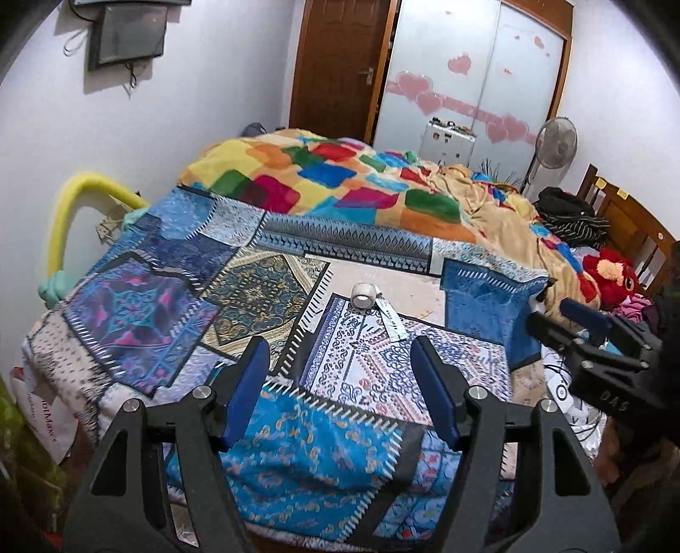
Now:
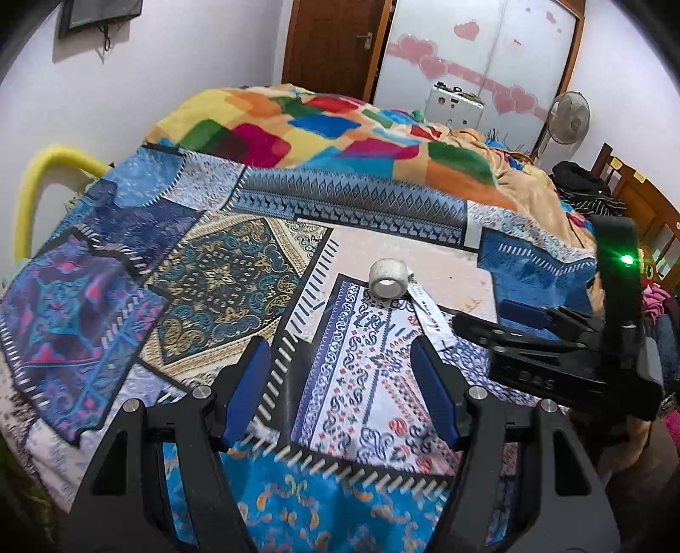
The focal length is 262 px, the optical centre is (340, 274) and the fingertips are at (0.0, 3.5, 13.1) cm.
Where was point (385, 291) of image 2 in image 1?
[361, 303]
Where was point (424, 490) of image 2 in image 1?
[381, 426]
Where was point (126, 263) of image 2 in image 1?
[187, 282]
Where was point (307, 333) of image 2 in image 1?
[311, 327]
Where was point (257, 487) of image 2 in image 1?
[277, 415]
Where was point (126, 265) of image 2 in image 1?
[187, 283]
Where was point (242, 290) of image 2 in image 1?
[270, 302]
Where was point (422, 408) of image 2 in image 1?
[382, 374]
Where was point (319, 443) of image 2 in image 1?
[316, 389]
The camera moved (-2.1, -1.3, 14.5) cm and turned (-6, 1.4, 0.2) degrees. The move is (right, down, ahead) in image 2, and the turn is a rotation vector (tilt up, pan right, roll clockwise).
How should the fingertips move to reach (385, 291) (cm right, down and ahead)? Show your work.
Same point in image 1: (361, 303)
Lens distortion: too large to triangulate
Estimated depth ~ 23.7 cm
Right of the camera = (x - centre x) * depth / focal length = (385 - 340) * 23.7 / 262 = 4.1 cm
Down from the camera = (y - centre y) * depth / focal length = (291 - 274) * 23.7 / 262 = 1.5 cm
From the fingertips = (right, down, depth) - fingertips = (4.1, 1.5, 23.7) - (0.0, 3.5, 13.1) = (4.1, -2.0, 10.6) cm
Would closing now pinch that exact spot? no
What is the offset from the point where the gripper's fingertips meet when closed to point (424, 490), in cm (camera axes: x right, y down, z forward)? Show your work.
Same point in image 1: (381, 426)
Lens distortion: too large to triangulate
Estimated depth ~ 13.7 cm
Right of the camera ~ 6.2 cm
Down from the camera ~ 16.1 cm
From the fingertips = (right, down, depth) - fingertips = (6.2, 16.1, 13.7) - (0.0, 3.5, 13.1) = (6.2, 12.6, 0.6) cm
Would closing now pinch that exact spot? no
